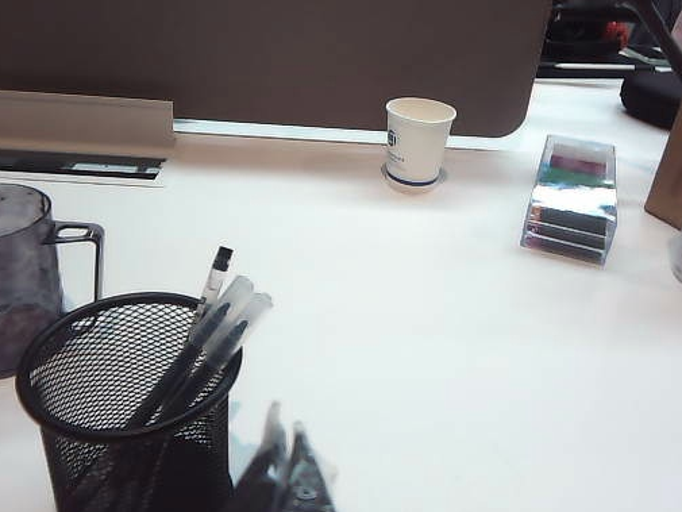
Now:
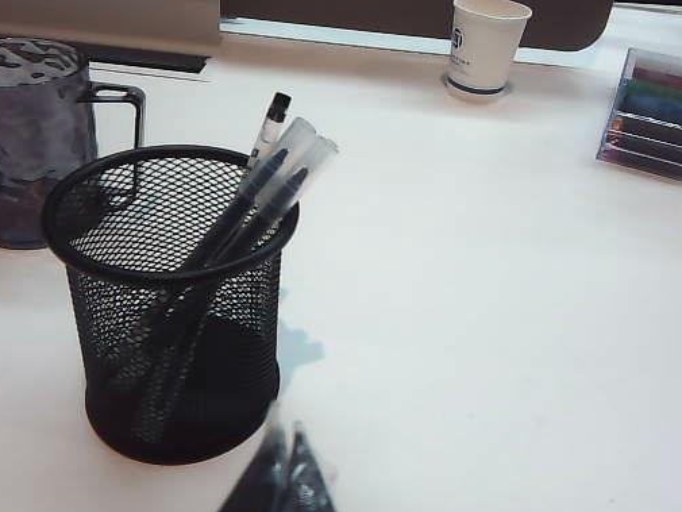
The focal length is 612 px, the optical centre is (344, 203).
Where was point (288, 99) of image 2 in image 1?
[230, 251]
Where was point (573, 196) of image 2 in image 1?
[499, 285]
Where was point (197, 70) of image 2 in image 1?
[153, 176]
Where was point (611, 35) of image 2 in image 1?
[535, 115]
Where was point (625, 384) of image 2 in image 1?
[541, 472]
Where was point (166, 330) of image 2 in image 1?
[128, 474]
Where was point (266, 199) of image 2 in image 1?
[213, 348]
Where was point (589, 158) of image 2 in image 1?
[513, 245]
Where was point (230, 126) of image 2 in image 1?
[185, 236]
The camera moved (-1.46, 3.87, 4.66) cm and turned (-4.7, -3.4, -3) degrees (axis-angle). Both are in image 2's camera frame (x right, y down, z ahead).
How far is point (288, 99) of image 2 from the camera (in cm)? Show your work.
Match in image 1: (230, 251)
Lens distortion: small
Without the rotation = (230, 251) rotated by (4.7, 3.4, 3) degrees = (266, 195)
Disparity in y = 195 - 99 = 96 px
Pixels from centre = 195 - 203 = -8 px
Depth = (focal length * move down - pixels from centre * move ahead) / disparity = (612 * 3.87 - (-8) * 4.66) / 96 = (2368.44 - (-37.28)) / 96 = 2405.72 / 96 = 25.1 cm
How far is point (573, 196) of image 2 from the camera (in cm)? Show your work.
Match in image 1: (499, 285)
Lens distortion: small
Without the rotation = (499, 285) rotated by (4.7, 3.4, 3) degrees = (534, 244)
Disparity in y = 244 - 196 = 48 px
Pixels from centre = 244 - 203 = 41 px
Depth = (focal length * move down - pixels from centre * move ahead) / disparity = (612 * 3.87 - 41 * 4.66) / 48 = (2368.44 - 191.06) / 48 = 2177.38 / 48 = 45.4 cm
